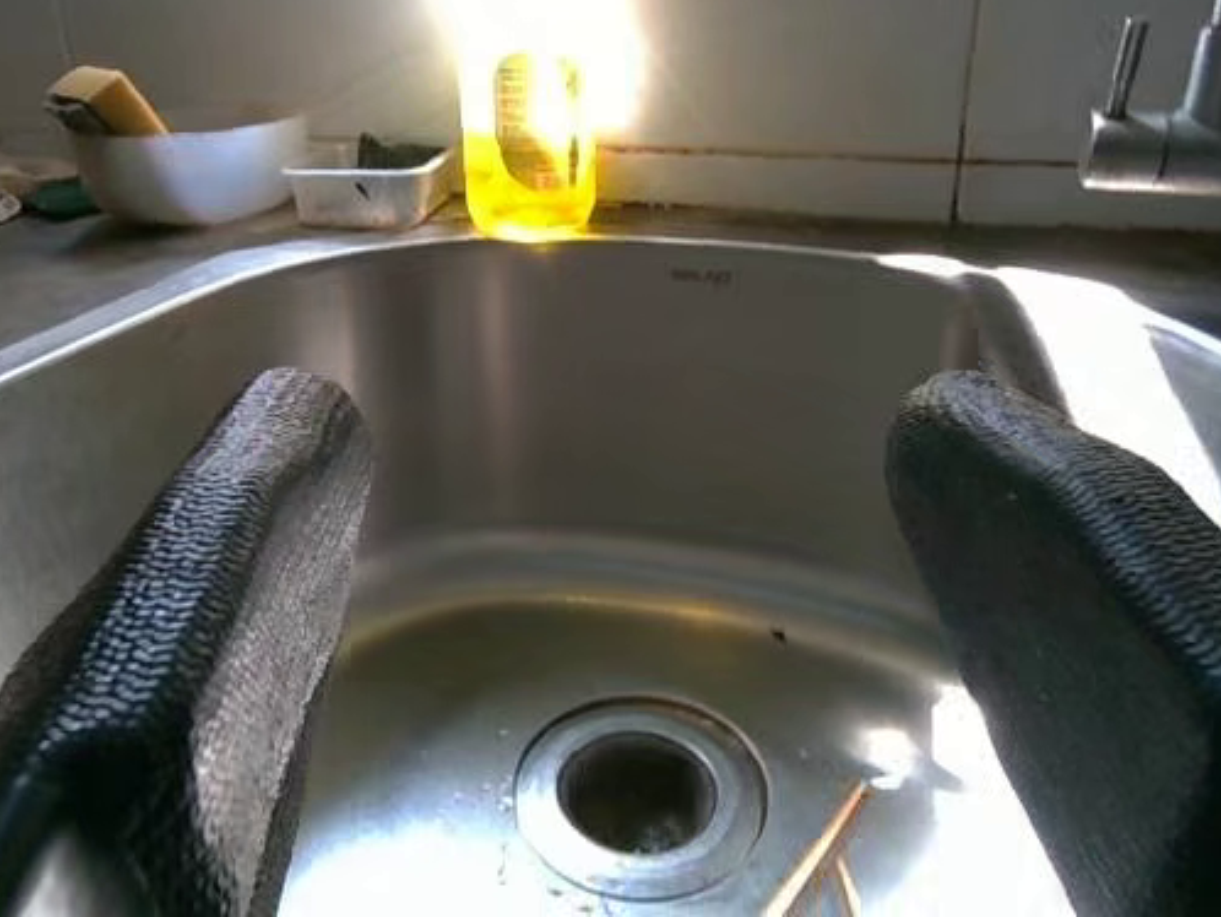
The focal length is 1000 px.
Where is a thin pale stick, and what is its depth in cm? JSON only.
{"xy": [825, 856], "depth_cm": 39.1}
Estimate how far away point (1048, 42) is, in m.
0.45
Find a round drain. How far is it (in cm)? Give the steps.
Position in the image: (638, 790)
Edges: (516, 799), (763, 799)
Span in pixels = 763 − 516 = 247 px
Actual span ≈ 10.5 cm
Depth = focal length × actual span ÷ span in pixels = 1000 × 10.5 ÷ 247 = 42.5 cm
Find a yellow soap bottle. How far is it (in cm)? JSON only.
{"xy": [528, 111], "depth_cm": 48.3}
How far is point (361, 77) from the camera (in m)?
0.59
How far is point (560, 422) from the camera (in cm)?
52.7
